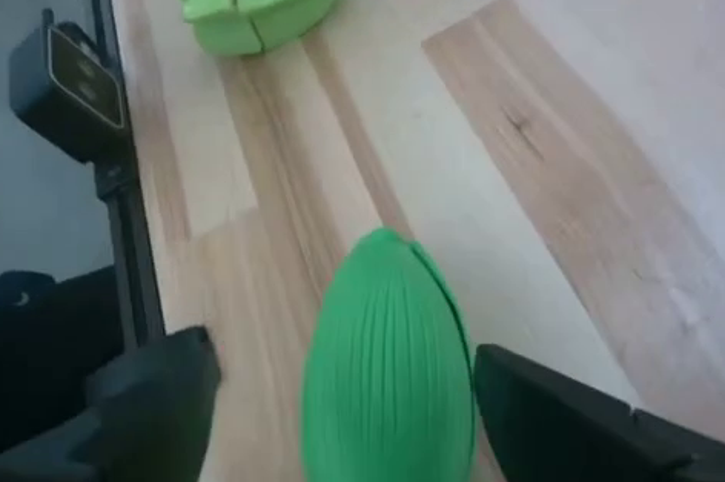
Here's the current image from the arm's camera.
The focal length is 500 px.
Please report the left/right offset of the ribbed green toy vegetable at 387,382 from the gripper.
0.009 m to the right
Find how much the ribbed green toy vegetable at 387,382 is above or below the end effector axis, per the wrist camera.
0.005 m down
